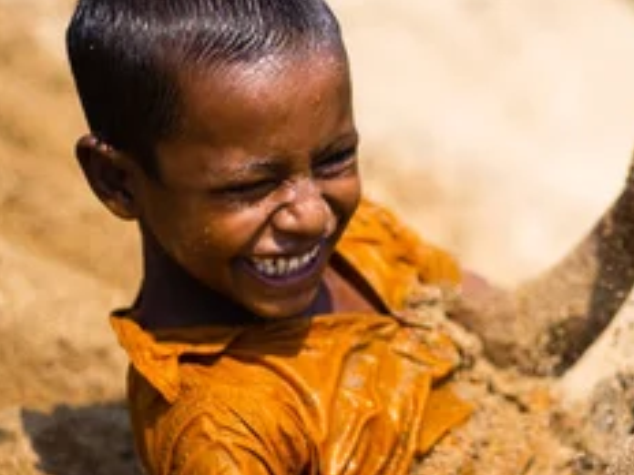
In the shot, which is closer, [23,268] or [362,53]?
[23,268]

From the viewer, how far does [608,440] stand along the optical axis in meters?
2.60

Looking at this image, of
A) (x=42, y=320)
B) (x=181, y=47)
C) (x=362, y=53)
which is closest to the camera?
(x=181, y=47)

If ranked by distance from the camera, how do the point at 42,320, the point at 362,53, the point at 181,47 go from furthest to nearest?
the point at 362,53 → the point at 42,320 → the point at 181,47

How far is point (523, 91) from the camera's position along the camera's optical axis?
5844 mm

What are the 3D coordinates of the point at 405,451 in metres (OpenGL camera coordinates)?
(0.13, -0.32, -2.34)

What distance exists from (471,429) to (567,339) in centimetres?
31

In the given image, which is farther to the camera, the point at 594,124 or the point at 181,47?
the point at 594,124

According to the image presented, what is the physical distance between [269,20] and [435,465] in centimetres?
71

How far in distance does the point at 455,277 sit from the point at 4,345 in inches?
40.9

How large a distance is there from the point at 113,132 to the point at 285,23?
306 mm

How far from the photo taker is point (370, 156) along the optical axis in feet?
15.0

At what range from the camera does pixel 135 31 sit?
7.27ft

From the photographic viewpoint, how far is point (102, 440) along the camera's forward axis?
2975 millimetres

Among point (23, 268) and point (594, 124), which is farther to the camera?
point (594, 124)

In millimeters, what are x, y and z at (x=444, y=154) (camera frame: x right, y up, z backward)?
(385, 254, -4711)

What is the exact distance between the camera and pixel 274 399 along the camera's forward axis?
223 centimetres

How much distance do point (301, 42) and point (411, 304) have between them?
1.88 ft

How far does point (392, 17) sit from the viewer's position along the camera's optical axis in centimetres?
576

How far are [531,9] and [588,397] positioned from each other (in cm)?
407

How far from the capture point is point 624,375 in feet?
8.87

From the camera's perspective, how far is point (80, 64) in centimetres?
231

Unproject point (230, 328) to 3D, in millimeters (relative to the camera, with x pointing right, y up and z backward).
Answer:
(-127, -137, -2348)
